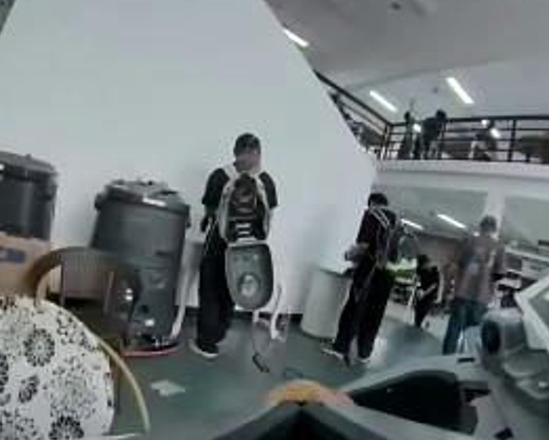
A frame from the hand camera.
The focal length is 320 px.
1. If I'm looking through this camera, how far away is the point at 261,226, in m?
About 2.086 meters.
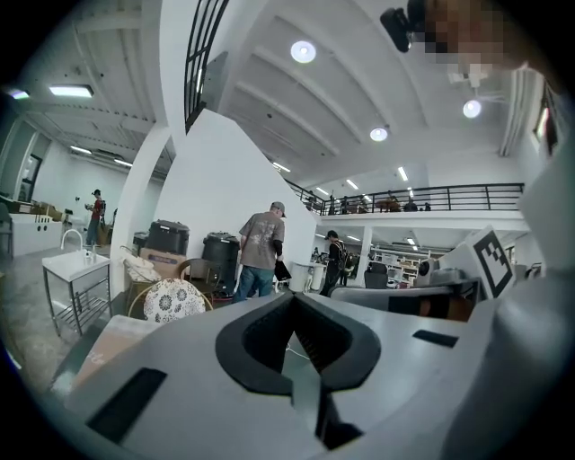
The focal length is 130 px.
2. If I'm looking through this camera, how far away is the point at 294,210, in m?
About 3.631 meters.
